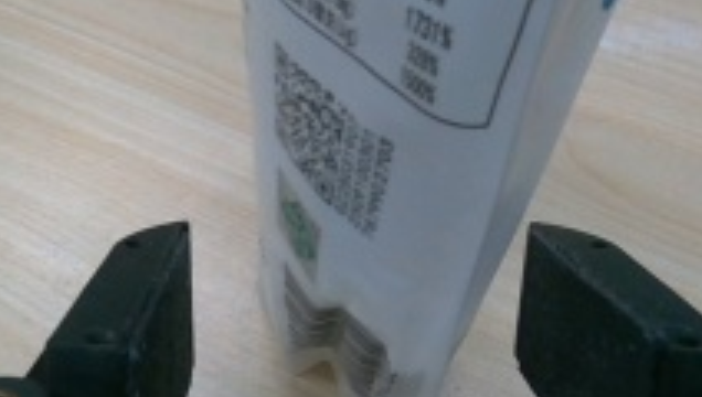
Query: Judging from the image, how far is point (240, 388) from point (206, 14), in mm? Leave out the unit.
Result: 130
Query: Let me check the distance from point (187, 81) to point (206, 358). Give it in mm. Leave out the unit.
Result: 90
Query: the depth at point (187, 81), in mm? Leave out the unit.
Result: 205
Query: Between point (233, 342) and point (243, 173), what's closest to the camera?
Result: point (233, 342)
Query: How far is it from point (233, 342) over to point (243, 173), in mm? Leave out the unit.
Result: 49
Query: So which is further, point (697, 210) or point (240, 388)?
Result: point (697, 210)
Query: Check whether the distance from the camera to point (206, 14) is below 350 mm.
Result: yes
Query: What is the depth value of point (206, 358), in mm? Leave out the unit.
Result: 146
